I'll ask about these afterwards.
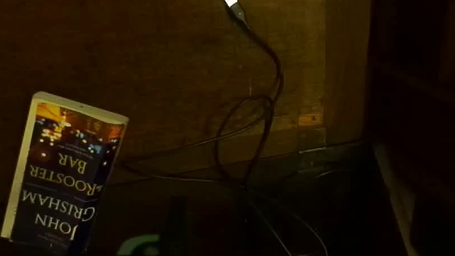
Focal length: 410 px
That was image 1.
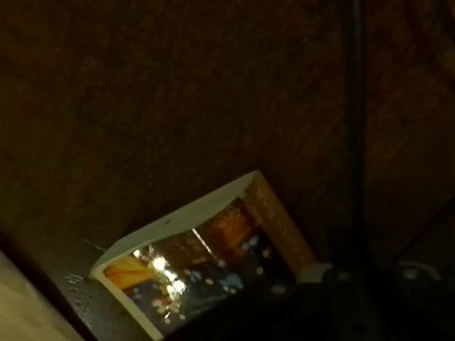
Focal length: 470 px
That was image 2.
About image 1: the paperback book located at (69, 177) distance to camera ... 493 mm
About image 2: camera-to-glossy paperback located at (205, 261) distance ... 235 mm
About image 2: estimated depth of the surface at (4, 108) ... 274 mm
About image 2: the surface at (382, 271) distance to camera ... 132 mm
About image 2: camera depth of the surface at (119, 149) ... 267 mm
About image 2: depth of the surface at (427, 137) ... 222 mm
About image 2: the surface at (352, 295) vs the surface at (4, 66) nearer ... the surface at (352, 295)
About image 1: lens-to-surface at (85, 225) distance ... 516 mm
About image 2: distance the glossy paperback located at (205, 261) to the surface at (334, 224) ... 74 mm
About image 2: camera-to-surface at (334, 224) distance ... 254 mm
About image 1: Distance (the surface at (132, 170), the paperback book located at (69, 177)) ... 86 mm
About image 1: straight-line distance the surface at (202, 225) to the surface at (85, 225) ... 170 mm
